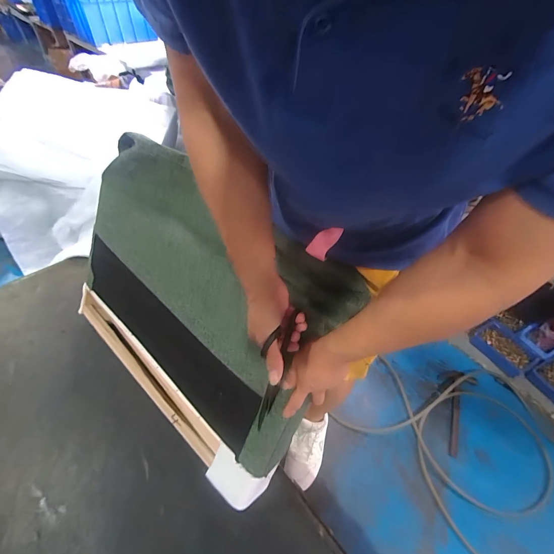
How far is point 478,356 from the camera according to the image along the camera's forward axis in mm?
1239

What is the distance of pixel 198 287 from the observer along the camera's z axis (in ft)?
2.008

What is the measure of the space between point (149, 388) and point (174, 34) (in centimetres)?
75.2

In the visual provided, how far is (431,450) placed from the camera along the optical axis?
1008mm

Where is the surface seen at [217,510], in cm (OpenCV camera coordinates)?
(-12.9, 50.4, 67.6)

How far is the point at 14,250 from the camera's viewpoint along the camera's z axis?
1.442 m

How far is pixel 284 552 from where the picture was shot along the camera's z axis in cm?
62.6

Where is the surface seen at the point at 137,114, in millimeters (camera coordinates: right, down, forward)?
(-879, -1026, 1984)

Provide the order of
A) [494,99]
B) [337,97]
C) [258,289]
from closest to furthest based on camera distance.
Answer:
[494,99] < [337,97] < [258,289]

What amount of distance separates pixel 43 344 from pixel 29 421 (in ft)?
0.766

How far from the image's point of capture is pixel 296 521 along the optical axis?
660mm

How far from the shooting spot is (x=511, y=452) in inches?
39.54

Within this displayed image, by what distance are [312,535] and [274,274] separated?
57.7 centimetres

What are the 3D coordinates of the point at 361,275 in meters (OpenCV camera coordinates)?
(0.129, -0.002, 0.478)

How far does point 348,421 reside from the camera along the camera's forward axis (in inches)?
42.12

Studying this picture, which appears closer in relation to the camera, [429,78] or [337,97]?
[429,78]

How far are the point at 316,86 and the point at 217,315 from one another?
0.456 metres

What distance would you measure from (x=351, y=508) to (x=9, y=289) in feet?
4.286

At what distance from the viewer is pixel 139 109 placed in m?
1.995

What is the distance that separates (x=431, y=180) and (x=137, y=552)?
32.38 inches

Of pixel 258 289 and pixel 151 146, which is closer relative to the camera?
pixel 258 289

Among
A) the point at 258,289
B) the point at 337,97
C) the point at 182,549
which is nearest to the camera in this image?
the point at 337,97

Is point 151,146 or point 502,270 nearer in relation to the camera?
point 502,270
